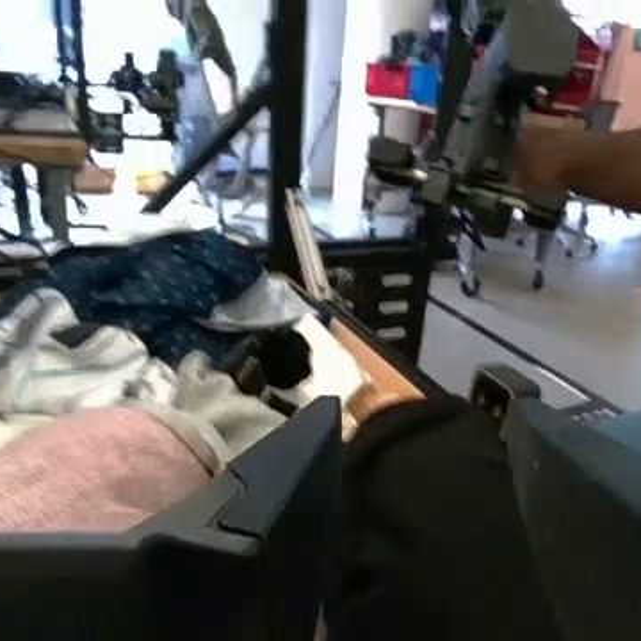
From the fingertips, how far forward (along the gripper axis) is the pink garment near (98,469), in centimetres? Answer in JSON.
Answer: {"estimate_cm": 8.1}
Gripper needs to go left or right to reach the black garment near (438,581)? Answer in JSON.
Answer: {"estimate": "right"}
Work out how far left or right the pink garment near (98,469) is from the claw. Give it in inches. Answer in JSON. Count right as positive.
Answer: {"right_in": -4.4}
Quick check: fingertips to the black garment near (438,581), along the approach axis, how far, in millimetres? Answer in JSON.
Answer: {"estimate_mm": 76}
